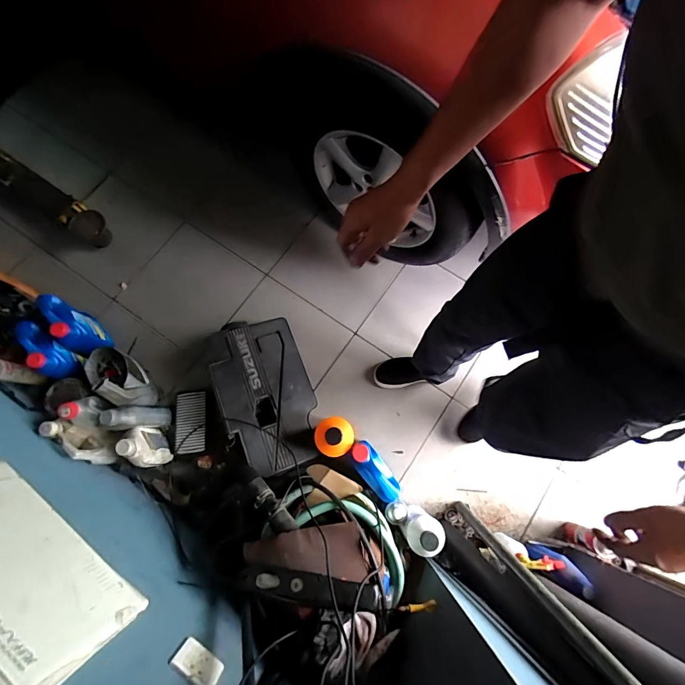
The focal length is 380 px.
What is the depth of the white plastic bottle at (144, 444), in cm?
114.9
